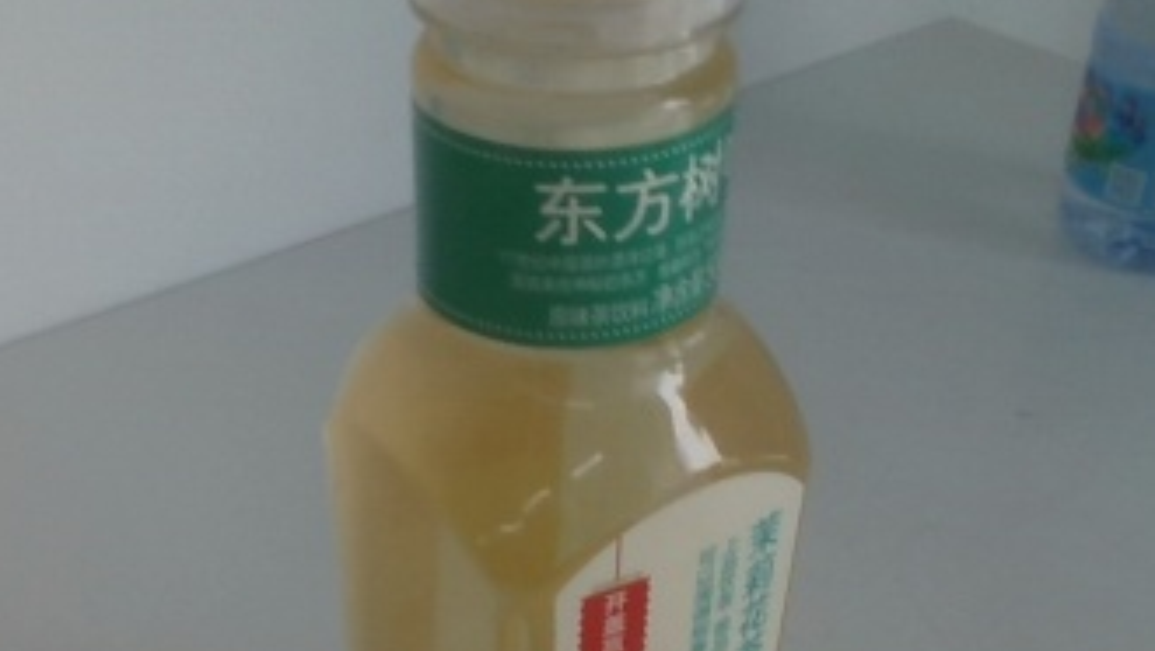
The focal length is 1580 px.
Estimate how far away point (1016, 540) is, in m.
0.416
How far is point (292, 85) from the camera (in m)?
0.512
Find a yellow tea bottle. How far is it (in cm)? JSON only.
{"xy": [565, 432], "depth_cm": 20.0}
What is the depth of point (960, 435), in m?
0.458
